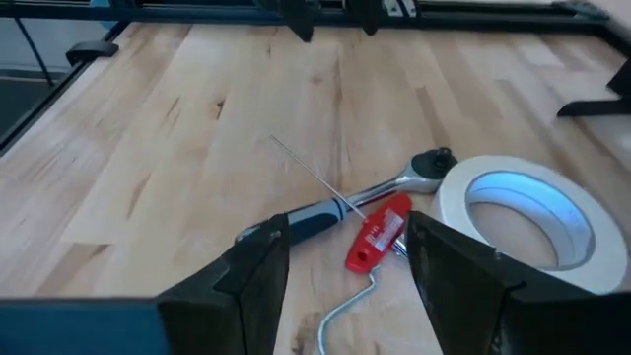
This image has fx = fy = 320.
Query: Where's the grey-black handle at x=308, y=219 relative to the claw, left or right? Use a full sentence.
Result: Relative to my fingers, the grey-black handle at x=308, y=219 is on my left.
Query: How far ahead, along the approach direction, is the grey-black handle at x=308, y=219 from the gripper fingers? Use a full sentence.
Result: The grey-black handle at x=308, y=219 lies ahead of the gripper tips, along the gripper axis, by 4.2 inches.
